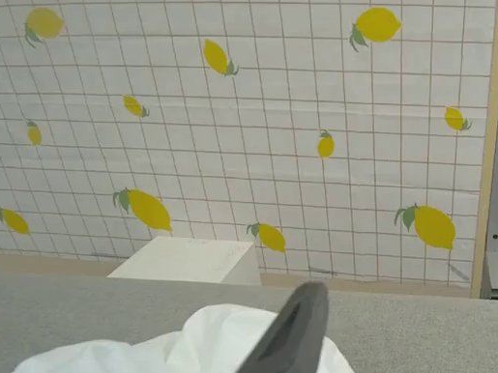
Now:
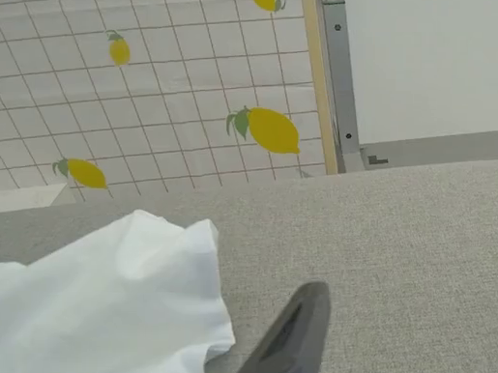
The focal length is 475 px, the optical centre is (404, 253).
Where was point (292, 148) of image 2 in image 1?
[446, 244]
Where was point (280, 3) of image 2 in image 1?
[467, 124]
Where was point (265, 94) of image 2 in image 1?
[435, 195]
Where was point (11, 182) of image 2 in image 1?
[210, 233]
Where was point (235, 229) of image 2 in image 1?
[446, 348]
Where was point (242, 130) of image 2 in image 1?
[407, 223]
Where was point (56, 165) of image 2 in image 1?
[250, 227]
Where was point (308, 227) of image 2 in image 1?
out of view
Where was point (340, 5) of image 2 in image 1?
out of view
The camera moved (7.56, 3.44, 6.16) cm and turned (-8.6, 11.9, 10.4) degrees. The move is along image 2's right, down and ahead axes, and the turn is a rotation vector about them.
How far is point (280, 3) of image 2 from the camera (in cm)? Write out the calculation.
Same point in image 1: (467, 124)
Lens distortion: small
Without the rotation = (467, 124) rotated by (8.6, -11.9, -10.4) degrees = (337, 43)
Parallax in x = 337 − 280 = 57 px
Pixels from centre = 337 − 404 = -67 px
Depth = (focal length × move right − pixels from centre × move ahead) ÷ parallax = (475 × 7.56 − (-67) × 6.16) ÷ 57 = (3591 − (-412.72)) ÷ 57 = 4003.72 ÷ 57 = 70.2 cm
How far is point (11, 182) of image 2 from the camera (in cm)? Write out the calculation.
Same point in image 1: (210, 233)
Lens distortion: too large to triangulate
Depth by eye ≈ 79.4 cm
